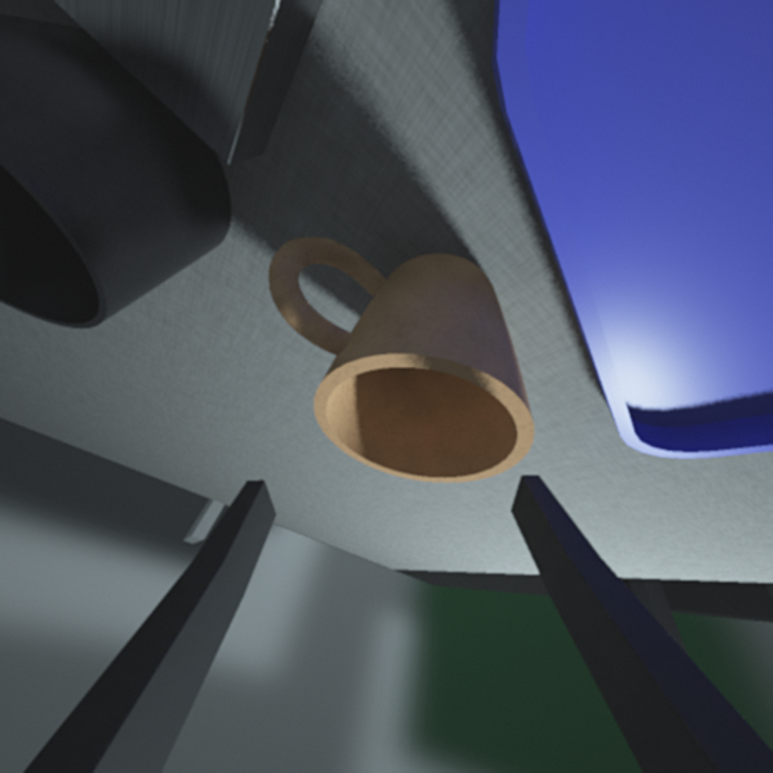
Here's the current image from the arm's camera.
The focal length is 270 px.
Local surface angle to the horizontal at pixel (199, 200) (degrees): 89
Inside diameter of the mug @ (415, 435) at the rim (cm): 7.0
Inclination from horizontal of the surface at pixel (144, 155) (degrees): 89
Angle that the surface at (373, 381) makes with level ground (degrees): 86
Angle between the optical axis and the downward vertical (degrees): 49
